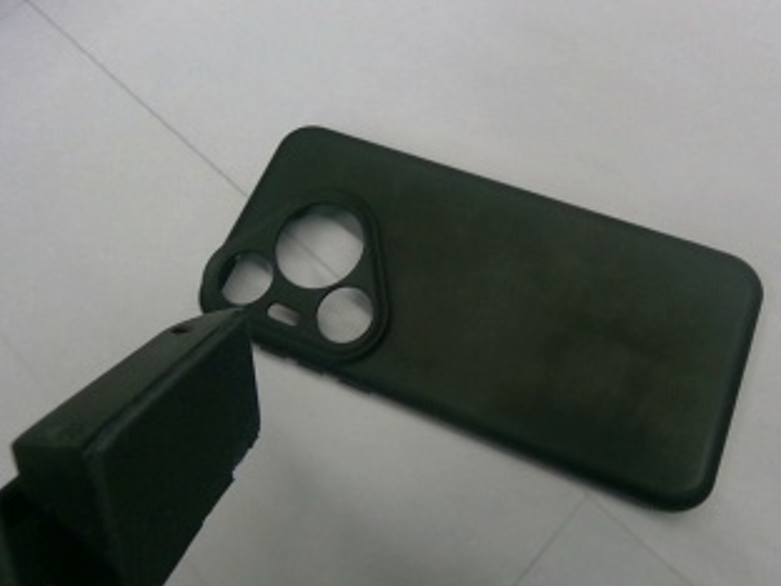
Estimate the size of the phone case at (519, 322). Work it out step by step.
True size ~ 16.3 cm
Opposite edges: (236, 228), (734, 394)
Apparent size = sqrt((734 - 236)**2 + (394 - 228)**2) = 525 px
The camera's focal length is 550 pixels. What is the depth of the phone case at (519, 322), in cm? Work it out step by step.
Distance from the camera = focal length * true size / apparent size = 550 * 16.3 / 525 = 17.1 cm
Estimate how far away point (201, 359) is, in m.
0.076
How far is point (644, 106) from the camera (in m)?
0.193
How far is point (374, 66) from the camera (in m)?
0.208
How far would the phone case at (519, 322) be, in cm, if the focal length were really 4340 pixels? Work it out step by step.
Distance from the camera = focal length * true size / apparent size = 4340 * 16.3 / 525 = 134.7 cm
